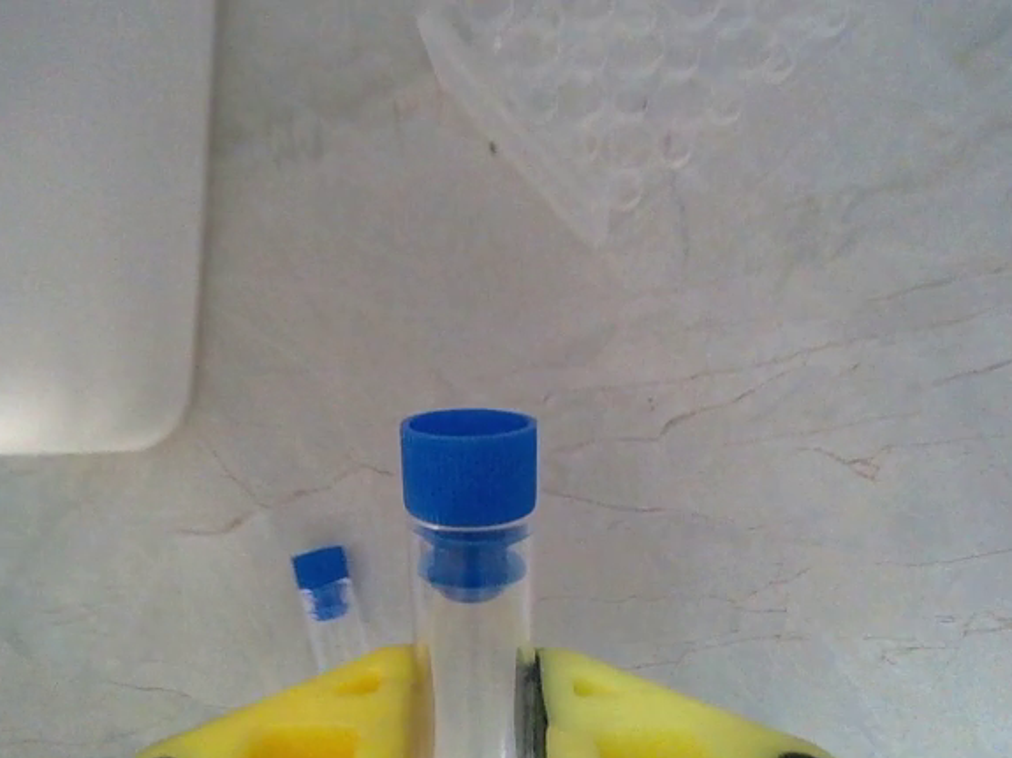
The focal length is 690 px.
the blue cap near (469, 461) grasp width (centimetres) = 1.5
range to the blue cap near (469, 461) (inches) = 2.9
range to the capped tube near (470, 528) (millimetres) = 76
